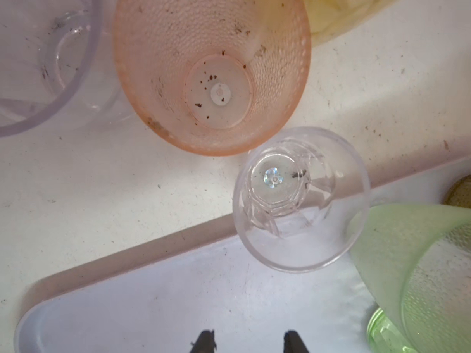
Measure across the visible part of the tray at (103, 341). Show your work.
Physical size: about 25.7 cm
Opposite edges: (14, 336), (364, 331)
Size in the image = sqrt((364 - 14)^2 + (336 - 331)^2) = 350 px
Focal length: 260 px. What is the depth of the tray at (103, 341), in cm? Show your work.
Depth = focal length * physical size / size in the image = 260 * 25.7 / 350 = 19.1 cm
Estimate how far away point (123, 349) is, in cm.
19.6
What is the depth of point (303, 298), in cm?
20.3
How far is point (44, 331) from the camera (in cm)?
18.6
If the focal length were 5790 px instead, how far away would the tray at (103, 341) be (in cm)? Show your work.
Depth = focal length * physical size / size in the image = 5790 * 25.7 / 350 = 425.2 cm
